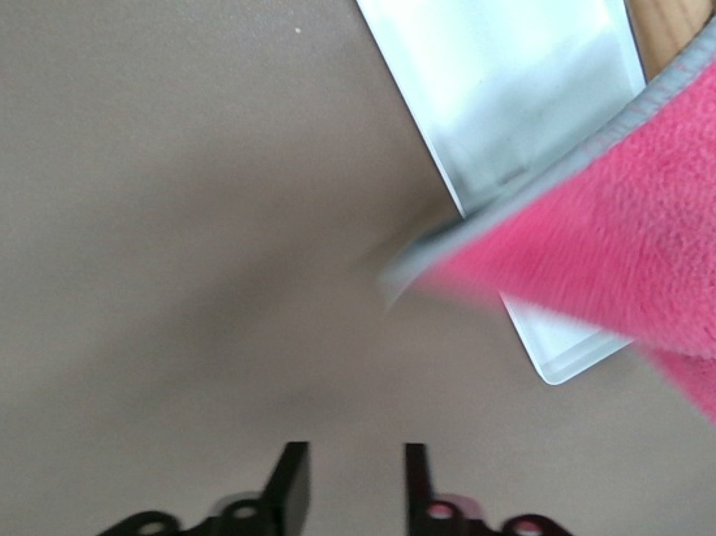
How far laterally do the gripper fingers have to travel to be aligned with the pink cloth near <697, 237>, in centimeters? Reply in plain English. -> It comes to 8.8cm to the right.
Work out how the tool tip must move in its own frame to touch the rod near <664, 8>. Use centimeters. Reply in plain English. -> The rod near <664, 8> is 6.8cm to the right, 12.4cm up and 5.0cm back.
